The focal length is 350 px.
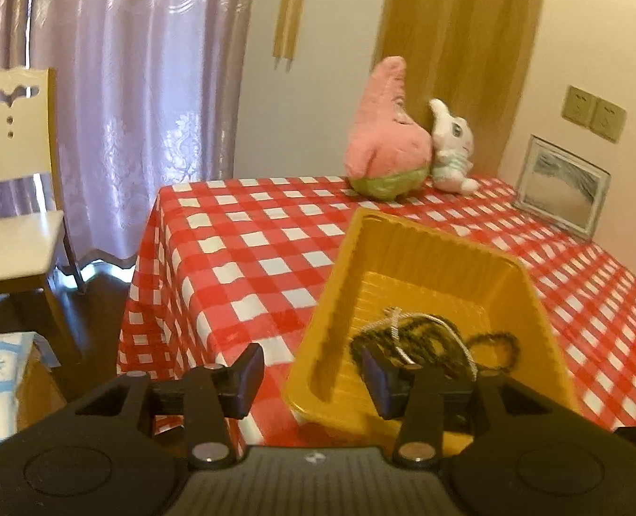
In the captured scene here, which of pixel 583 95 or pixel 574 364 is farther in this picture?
pixel 583 95

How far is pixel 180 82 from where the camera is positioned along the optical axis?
1.126m

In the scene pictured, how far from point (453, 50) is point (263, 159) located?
67.4cm

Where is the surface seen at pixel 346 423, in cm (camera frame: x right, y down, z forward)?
(1.5, 8.6, 16.8)

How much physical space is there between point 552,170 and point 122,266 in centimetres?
160.4

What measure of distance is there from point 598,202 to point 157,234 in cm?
88.8

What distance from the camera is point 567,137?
0.685 meters

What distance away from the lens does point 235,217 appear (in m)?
0.449

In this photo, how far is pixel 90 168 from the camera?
44.04 inches

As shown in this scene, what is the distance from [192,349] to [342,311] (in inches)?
7.01

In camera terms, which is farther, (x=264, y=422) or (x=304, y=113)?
(x=304, y=113)

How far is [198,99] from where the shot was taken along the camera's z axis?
1188 millimetres

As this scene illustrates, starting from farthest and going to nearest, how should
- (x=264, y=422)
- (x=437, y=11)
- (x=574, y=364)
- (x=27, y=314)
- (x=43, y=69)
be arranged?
1. (x=27, y=314)
2. (x=43, y=69)
3. (x=437, y=11)
4. (x=574, y=364)
5. (x=264, y=422)

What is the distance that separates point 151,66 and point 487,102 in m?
1.124

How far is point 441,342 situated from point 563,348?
191 millimetres

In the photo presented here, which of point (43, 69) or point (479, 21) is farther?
point (43, 69)

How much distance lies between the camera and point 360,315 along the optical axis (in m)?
0.338

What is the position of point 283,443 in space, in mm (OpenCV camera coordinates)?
(-23, 125, 212)

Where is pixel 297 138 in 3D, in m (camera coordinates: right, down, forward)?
(-0.051, -0.306, 0.862)

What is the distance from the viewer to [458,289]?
0.387m

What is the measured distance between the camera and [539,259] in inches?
20.59

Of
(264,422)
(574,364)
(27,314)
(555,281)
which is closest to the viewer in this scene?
(264,422)

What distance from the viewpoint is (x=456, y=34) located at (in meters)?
0.578
